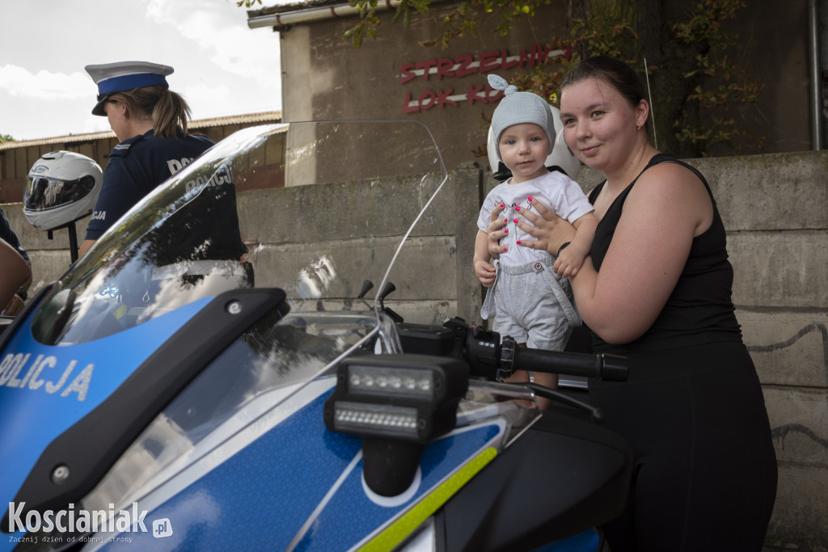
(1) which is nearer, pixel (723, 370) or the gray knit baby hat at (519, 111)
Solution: Pixel (723, 370).
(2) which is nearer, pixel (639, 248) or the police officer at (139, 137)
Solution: Pixel (639, 248).
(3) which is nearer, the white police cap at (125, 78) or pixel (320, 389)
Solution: Pixel (320, 389).
